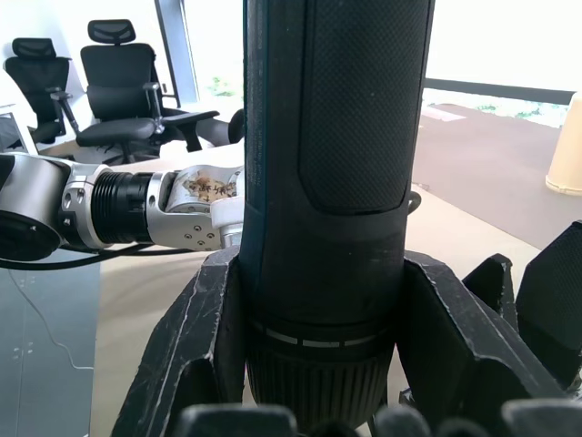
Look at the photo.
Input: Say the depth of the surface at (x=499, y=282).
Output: It's about 10.3 centimeters away.
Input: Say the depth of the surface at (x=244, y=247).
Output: It's about 7.8 centimeters away.
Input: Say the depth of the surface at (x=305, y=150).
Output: It's about 6.3 centimeters away.
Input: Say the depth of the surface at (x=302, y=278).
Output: It's about 7.1 centimeters away.
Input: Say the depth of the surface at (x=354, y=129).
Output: It's about 6.3 centimeters away.
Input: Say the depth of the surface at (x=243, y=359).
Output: It's about 7.8 centimeters away.
